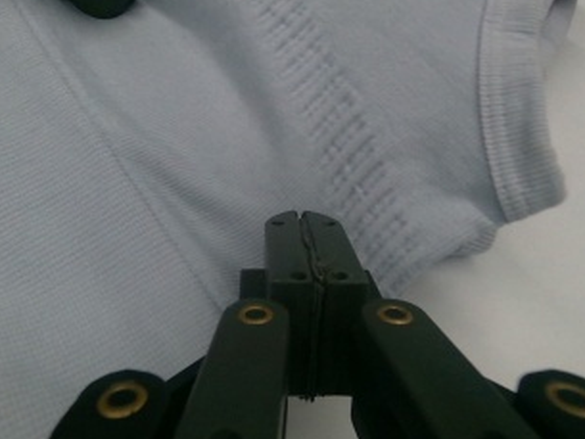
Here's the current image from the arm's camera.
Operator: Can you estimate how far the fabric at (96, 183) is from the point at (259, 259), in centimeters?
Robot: Roughly 4 centimeters in a straight line.
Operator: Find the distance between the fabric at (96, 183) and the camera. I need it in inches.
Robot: It's about 4 inches away.
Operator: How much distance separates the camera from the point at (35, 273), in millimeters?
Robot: 99 millimeters from the camera.
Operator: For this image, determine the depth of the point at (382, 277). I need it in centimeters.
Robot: Maybe 9 centimeters.
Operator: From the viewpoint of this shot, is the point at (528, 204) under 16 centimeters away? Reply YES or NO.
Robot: YES
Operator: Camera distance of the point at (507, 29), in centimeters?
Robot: 11 centimeters from the camera.
